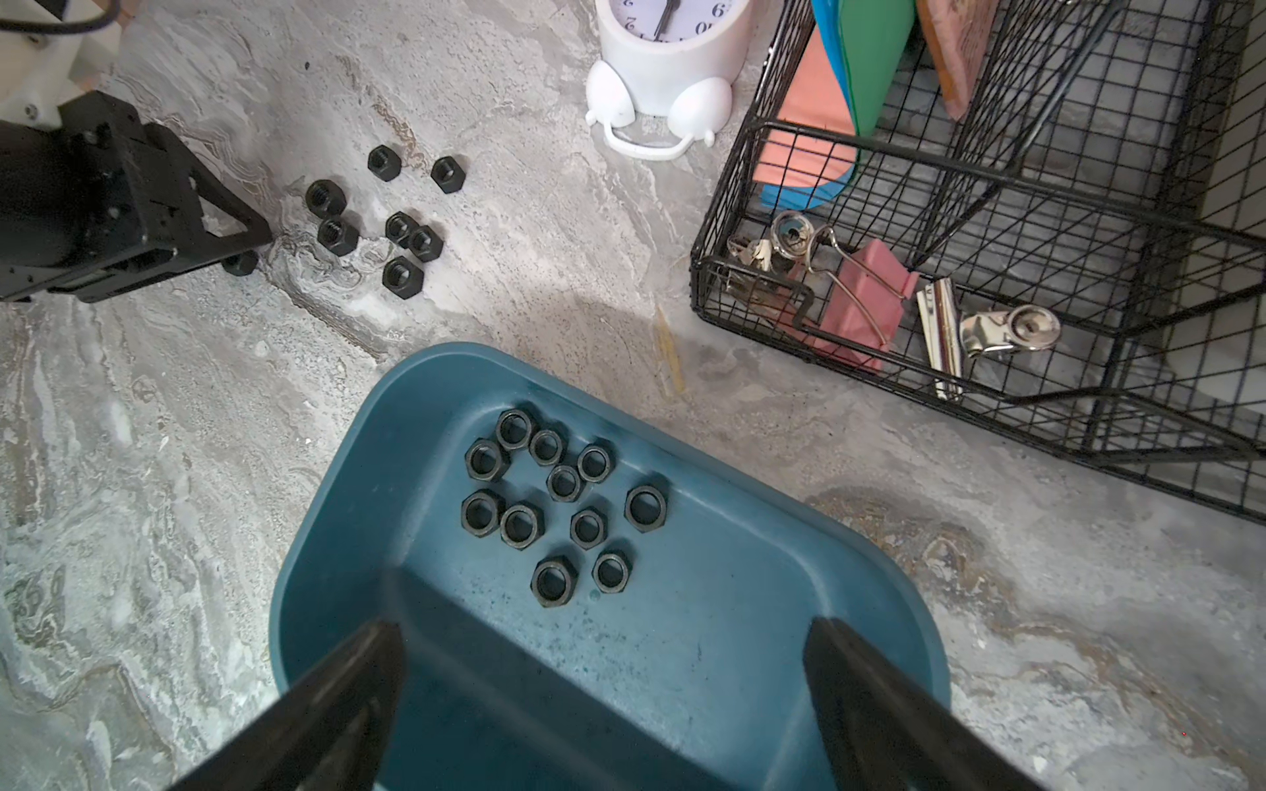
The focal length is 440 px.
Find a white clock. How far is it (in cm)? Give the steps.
Position in the image: (669, 62)
Edge pixels: (585, 80), (734, 80)
Size in pixels = 734 - 585 = 149 px
True size ≈ 8.6 cm
Depth = focal length · true size / size in pixels = 440 · 8.6 / 149 = 25.4 cm
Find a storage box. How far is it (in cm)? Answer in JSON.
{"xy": [739, 617], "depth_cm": 21.4}
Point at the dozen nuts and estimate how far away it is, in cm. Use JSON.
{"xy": [520, 527], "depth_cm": 23.4}
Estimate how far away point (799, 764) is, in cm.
19.7
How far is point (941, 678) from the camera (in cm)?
14.6
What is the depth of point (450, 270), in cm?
27.6
